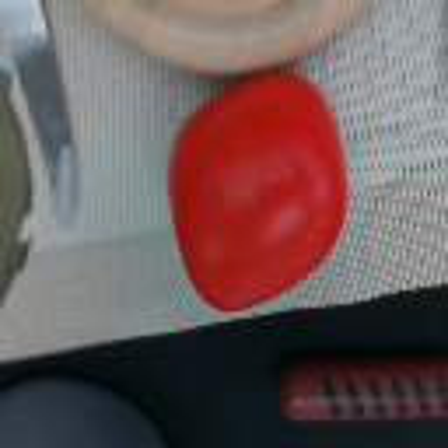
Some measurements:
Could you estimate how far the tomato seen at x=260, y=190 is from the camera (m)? Approximately 0.123 m.
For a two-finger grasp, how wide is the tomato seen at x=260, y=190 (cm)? Approximately 5.4 cm.
